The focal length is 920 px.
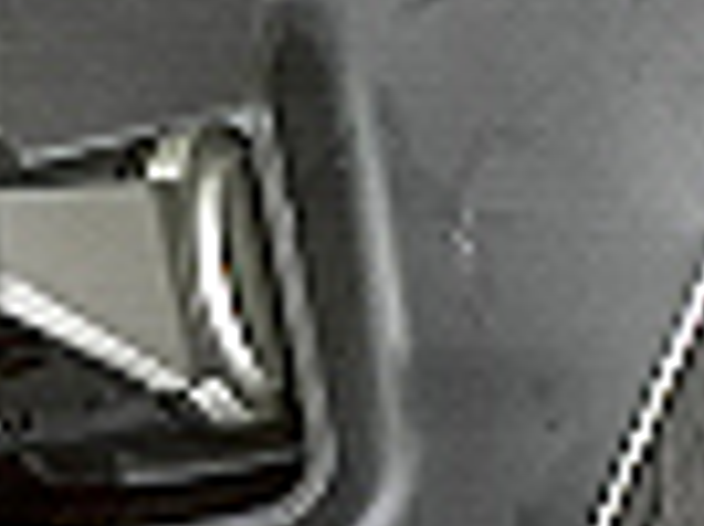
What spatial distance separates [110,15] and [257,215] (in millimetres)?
168

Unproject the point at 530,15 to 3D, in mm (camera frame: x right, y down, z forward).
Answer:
(76, -105, 394)

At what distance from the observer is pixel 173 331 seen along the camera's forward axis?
0.351 meters

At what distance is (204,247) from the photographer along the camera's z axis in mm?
362

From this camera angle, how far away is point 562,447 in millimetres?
387

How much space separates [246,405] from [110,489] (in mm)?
126

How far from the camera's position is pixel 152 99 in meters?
0.470

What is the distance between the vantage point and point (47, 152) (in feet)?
1.593

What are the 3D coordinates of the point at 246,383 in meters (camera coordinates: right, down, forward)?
(-0.043, 0.049, 0.371)

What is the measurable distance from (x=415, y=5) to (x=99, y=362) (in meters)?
0.206

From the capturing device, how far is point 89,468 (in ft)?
1.534

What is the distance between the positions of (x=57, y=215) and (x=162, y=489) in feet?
0.587

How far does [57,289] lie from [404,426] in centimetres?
16.4

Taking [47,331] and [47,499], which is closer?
[47,331]

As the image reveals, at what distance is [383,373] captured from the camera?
40.6 cm

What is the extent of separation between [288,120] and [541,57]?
11.5cm

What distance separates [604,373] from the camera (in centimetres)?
38.4

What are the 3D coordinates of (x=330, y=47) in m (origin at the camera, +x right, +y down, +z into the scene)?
(-0.010, -0.097, 0.418)

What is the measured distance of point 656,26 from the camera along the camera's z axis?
380 millimetres
